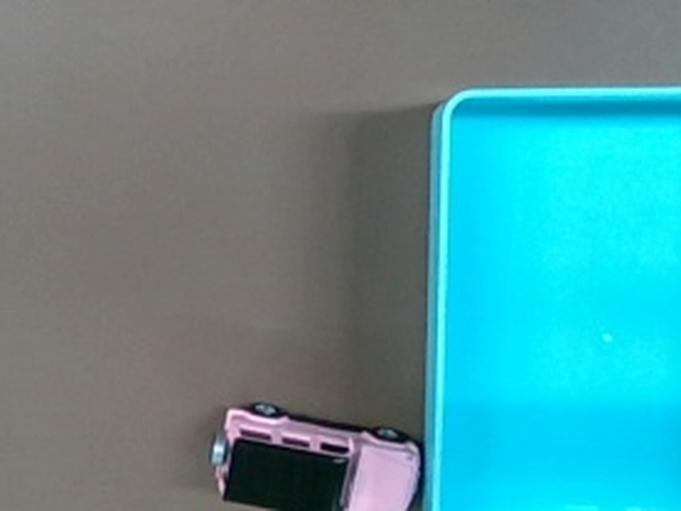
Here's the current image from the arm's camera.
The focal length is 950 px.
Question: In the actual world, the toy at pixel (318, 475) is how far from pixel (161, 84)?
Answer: about 23.8 centimetres

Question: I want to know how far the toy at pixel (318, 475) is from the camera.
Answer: about 54.1 centimetres

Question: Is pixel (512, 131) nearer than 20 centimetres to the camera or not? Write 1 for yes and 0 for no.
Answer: 0

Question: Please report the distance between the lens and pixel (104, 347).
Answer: about 55.9 centimetres

